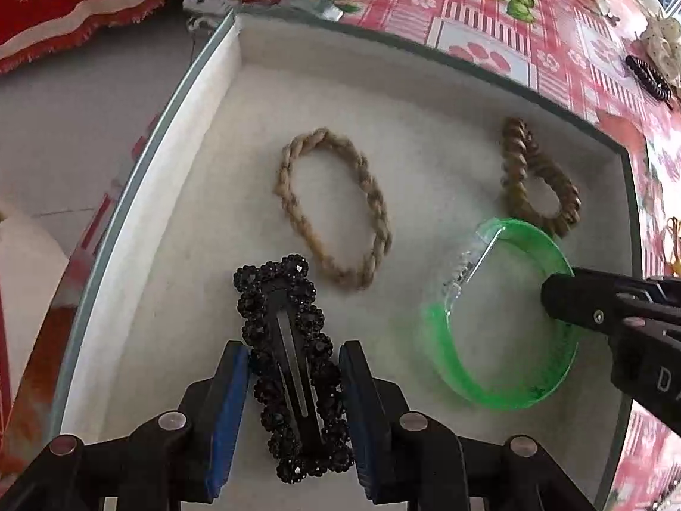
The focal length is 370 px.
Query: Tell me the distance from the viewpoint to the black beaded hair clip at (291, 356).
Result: It's 11.9 cm away.
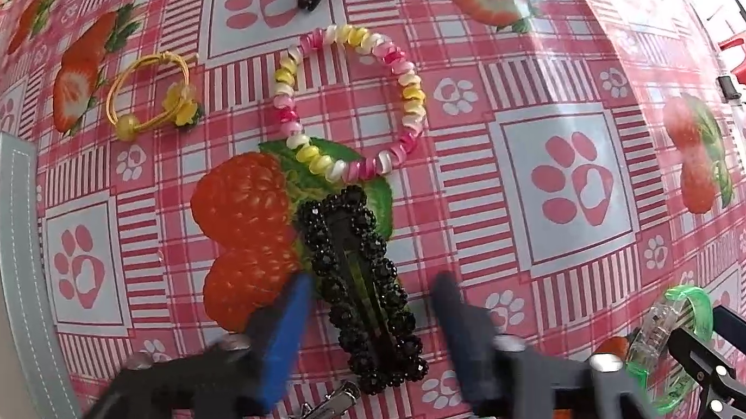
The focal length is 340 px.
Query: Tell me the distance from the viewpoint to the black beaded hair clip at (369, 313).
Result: It's 11.8 cm away.
